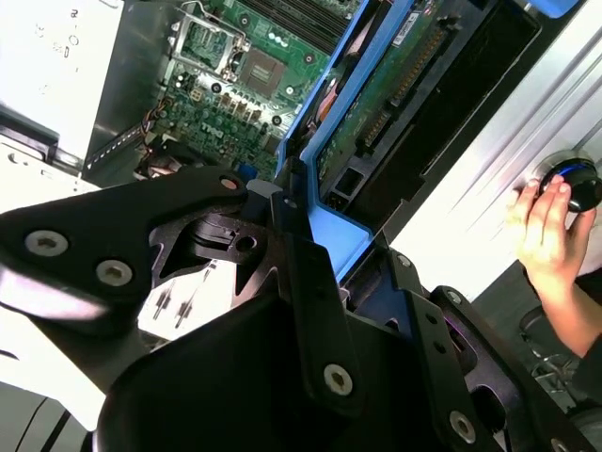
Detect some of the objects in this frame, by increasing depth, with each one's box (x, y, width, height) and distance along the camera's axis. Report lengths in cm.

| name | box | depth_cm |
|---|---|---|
| green circuit board | [318, 0, 125, 186] | 12.1 |
| green circuit board | [153, 0, 176, 180] | 42.6 |

